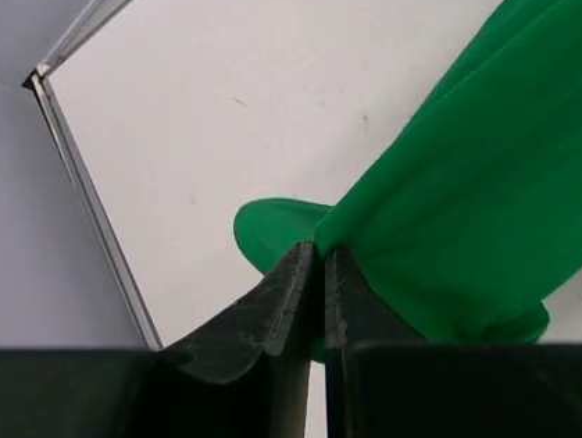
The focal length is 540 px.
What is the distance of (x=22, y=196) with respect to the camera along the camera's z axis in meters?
0.614

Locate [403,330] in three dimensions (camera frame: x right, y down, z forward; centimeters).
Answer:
(1.8, 1.8, 8.6)

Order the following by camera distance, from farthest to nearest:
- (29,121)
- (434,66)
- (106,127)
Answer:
(29,121), (106,127), (434,66)

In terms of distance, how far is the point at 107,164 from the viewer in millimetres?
606

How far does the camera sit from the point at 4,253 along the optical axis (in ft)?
1.802

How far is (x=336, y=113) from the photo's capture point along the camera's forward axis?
1.601 ft

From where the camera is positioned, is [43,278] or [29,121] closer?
[43,278]

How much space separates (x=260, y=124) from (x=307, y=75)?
0.213 ft

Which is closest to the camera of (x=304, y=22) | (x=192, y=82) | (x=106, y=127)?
(x=304, y=22)

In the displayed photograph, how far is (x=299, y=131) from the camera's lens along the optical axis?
50.3 cm

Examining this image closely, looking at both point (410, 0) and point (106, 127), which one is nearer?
point (410, 0)

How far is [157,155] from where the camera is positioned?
576 millimetres

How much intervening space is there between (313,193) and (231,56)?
171mm

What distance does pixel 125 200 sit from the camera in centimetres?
59.0

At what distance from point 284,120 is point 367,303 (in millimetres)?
429

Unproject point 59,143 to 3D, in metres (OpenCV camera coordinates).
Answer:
(-0.274, -0.090, 0.667)

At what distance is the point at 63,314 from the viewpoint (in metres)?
0.564

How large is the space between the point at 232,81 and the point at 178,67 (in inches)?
2.84

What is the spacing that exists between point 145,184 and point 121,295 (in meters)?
0.131

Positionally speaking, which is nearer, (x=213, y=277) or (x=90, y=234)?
(x=213, y=277)

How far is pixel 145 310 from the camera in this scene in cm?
57.9

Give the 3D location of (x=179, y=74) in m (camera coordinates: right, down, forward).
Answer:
(-0.115, -0.152, 0.573)

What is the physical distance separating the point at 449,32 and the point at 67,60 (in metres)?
0.449
